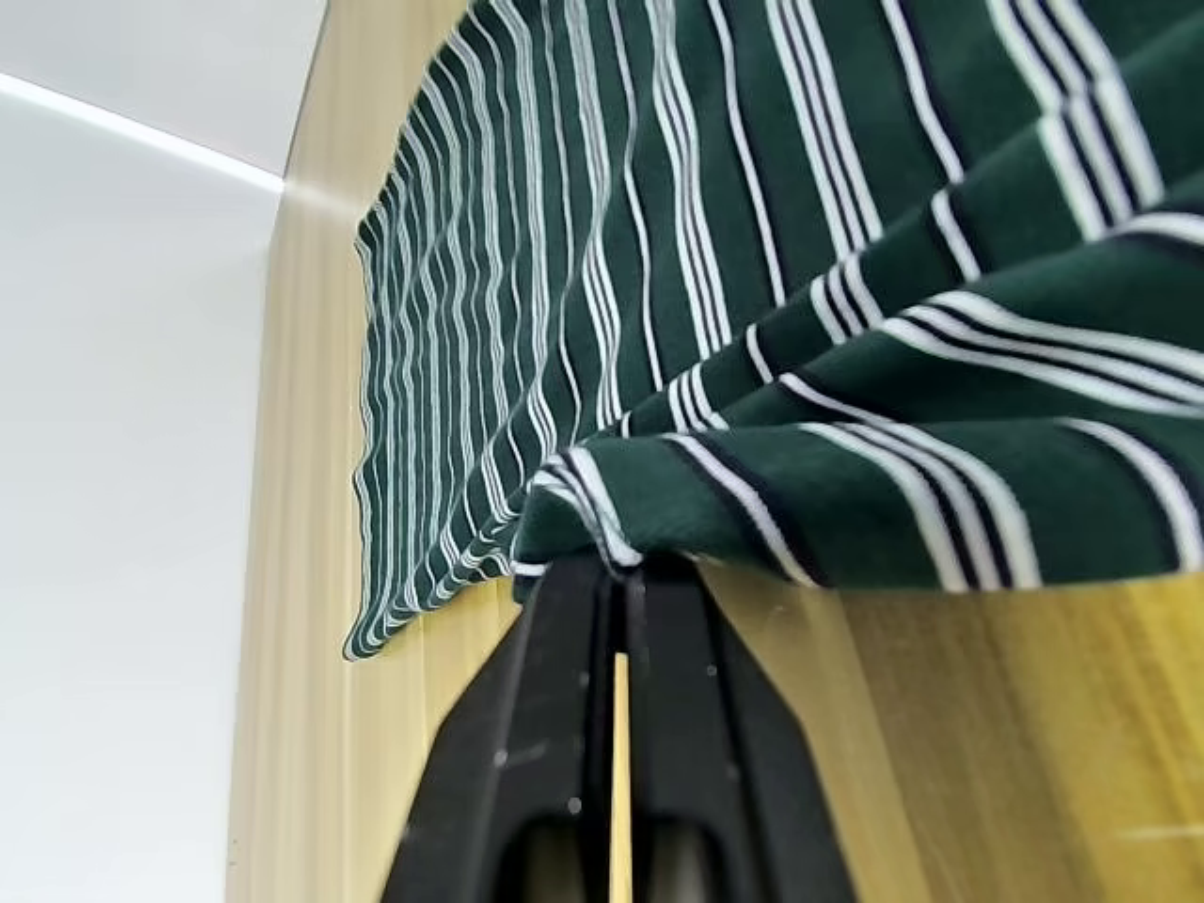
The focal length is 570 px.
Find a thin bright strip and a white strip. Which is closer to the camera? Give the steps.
Thin bright strip: at (19, 89), depth: about 68.5 cm
White strip: at (697, 450), depth: about 8.8 cm
Comparison: 8.8 < 68.5
Closer to the camera: white strip
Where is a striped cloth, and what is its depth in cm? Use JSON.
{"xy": [809, 290], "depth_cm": 10.1}
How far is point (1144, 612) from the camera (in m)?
0.074
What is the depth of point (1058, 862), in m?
0.078
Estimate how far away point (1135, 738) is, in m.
0.074
